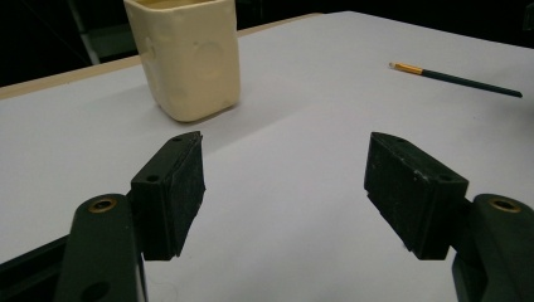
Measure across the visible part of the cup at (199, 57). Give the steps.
True size ~ 9.3 cm
Opposite edges: (142, 62), (237, 55)
Size in pixels = sqrt((237 - 142)**2 + (62 - 55)**2) = 95 px
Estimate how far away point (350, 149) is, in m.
0.249
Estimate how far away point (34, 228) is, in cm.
18.5
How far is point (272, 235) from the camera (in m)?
0.180
